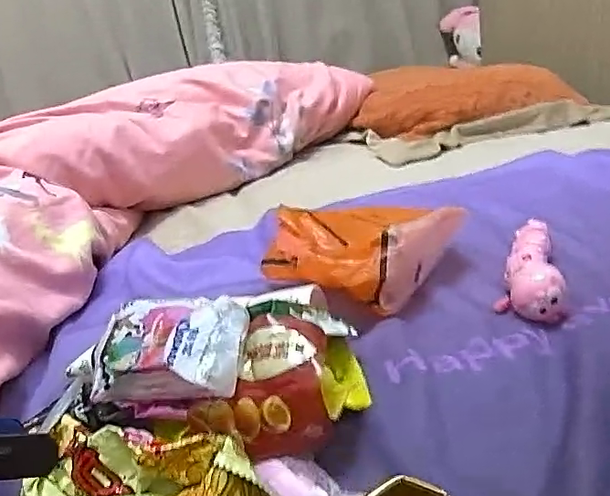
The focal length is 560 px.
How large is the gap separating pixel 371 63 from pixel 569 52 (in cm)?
118.1

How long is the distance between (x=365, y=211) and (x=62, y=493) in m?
0.322

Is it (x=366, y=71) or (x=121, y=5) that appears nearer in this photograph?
(x=121, y=5)

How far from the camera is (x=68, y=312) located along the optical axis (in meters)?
0.517

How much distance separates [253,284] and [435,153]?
43.2 centimetres

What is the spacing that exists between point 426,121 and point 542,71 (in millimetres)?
280

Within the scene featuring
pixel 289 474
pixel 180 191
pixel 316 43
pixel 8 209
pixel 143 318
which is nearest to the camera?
pixel 289 474

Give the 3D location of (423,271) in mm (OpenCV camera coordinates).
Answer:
(82, 16, 387)

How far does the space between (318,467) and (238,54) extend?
6.728ft

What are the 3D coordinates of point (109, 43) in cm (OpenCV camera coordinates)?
(-74.4, -81.0, 196.7)

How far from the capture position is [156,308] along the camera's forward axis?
1.015ft

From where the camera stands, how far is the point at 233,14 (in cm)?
203.8

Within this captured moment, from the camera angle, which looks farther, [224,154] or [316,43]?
[316,43]

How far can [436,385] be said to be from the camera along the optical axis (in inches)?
11.57

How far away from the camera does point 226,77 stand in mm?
925

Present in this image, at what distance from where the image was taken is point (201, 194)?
843 millimetres

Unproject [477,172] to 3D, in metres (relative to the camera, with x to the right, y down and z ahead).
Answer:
(0.209, -0.101, 0.683)

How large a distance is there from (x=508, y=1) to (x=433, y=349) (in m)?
1.303

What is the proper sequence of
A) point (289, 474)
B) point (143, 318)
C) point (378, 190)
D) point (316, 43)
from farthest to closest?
point (316, 43) → point (378, 190) → point (143, 318) → point (289, 474)

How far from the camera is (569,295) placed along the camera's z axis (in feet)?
1.148

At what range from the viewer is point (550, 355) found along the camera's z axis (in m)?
0.293

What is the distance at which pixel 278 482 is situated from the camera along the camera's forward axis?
0.232 metres

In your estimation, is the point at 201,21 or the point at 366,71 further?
the point at 366,71
